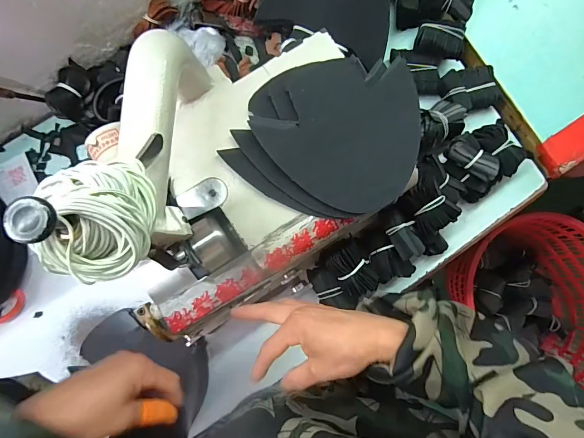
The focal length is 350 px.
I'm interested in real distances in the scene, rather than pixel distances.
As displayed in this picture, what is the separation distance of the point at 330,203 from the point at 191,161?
169 millimetres

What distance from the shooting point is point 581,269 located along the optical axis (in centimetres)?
111.9

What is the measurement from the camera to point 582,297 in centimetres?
114.6

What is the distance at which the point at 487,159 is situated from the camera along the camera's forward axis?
475mm

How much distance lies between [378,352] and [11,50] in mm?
547

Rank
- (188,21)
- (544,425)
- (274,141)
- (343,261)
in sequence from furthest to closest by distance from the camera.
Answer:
(188,21), (343,261), (274,141), (544,425)

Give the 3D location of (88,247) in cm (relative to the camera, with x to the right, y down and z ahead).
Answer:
(-11.7, 1.6, 20.9)

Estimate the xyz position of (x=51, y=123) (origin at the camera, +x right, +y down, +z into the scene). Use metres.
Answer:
(-0.371, -0.148, 0.565)

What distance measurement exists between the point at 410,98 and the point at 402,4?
0.798ft

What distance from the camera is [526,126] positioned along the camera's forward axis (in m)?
0.543

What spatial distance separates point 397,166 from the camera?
386 mm

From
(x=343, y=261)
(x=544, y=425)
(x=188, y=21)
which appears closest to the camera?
(x=544, y=425)

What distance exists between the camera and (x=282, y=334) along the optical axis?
32.4cm

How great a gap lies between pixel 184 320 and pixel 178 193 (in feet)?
0.471

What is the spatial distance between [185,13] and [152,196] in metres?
0.404

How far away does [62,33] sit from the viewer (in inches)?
18.34

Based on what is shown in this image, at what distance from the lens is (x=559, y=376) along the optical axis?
11.26 inches

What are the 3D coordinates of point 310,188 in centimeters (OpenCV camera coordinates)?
(2.1, -3.5, 39.8)

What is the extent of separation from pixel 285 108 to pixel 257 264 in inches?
7.16

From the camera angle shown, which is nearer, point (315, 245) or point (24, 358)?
point (315, 245)

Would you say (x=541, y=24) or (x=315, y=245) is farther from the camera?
(x=541, y=24)

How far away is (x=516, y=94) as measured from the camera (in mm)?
540

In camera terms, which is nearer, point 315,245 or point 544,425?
point 544,425
